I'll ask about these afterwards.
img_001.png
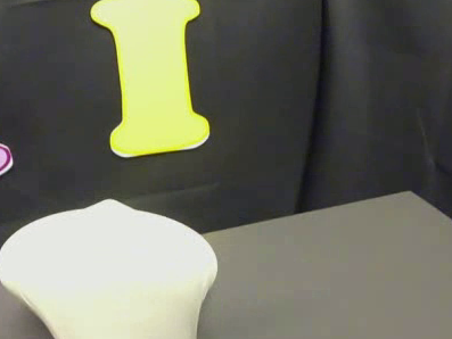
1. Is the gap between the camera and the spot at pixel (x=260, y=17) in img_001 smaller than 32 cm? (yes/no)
No.
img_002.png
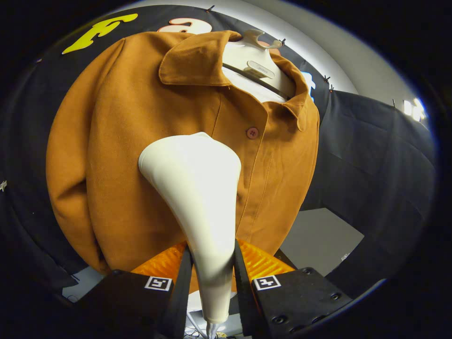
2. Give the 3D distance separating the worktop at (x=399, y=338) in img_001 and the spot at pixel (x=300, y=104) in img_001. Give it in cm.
Straight line: 65.3 cm.
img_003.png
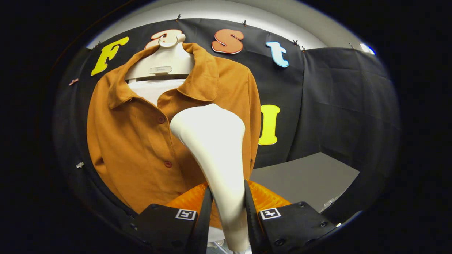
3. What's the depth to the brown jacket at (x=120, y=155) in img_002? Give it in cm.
I'd estimate 12.1 cm.
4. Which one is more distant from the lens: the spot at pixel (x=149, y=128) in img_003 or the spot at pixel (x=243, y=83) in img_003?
Looks like the spot at pixel (x=243, y=83) in img_003.
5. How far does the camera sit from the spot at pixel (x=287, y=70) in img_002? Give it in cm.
The camera is 19.5 cm from the spot at pixel (x=287, y=70) in img_002.
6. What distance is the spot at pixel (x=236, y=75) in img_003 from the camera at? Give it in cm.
About 23.5 cm.
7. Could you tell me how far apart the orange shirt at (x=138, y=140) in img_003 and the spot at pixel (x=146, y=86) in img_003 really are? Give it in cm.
That's roughly 12.4 cm.
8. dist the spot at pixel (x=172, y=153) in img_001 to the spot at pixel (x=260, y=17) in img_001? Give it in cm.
Best guess: 35.8 cm.
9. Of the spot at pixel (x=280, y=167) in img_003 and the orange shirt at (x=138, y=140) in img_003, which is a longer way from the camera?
The spot at pixel (x=280, y=167) in img_003 lies farther out.
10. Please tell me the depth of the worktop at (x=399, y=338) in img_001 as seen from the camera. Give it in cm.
I'd say 21.4 cm.
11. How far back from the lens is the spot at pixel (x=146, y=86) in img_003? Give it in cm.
It's about 18.6 cm away.
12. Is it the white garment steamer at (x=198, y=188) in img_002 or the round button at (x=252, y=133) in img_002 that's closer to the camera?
The white garment steamer is the nearer one.
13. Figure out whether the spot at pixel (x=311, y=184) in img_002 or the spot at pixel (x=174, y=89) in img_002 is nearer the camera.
Looks like the spot at pixel (x=174, y=89) in img_002.
